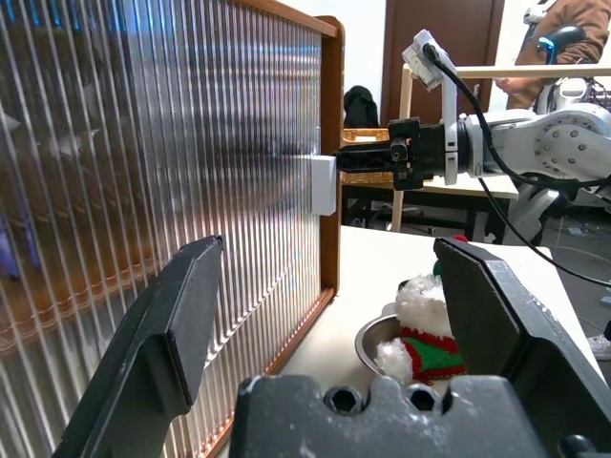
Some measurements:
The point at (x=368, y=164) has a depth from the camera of 364 millimeters.
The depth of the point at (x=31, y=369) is 133 millimeters.
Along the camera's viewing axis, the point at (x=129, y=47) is 155 millimeters out.
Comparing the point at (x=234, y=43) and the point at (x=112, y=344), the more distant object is the point at (x=234, y=43).
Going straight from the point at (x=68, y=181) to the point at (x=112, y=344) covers 98 millimeters.
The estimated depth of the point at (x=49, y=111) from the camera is 129 millimeters.
